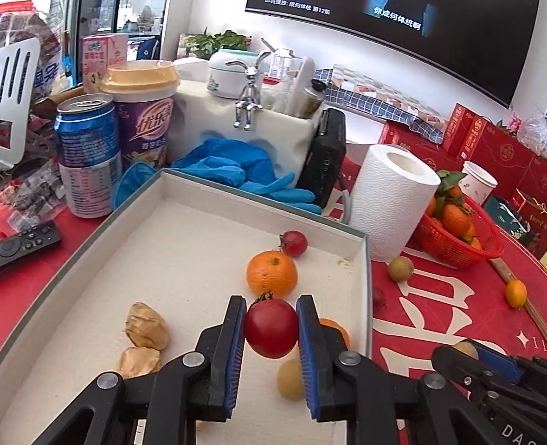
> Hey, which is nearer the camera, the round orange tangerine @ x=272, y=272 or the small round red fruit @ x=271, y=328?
The small round red fruit
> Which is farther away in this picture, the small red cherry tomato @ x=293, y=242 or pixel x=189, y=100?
Pixel x=189, y=100
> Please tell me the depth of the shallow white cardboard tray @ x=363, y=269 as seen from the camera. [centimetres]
~22.8 centimetres
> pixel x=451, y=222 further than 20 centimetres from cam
Yes
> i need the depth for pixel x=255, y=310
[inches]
~4.2 inches
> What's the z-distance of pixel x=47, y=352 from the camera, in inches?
~5.2 inches
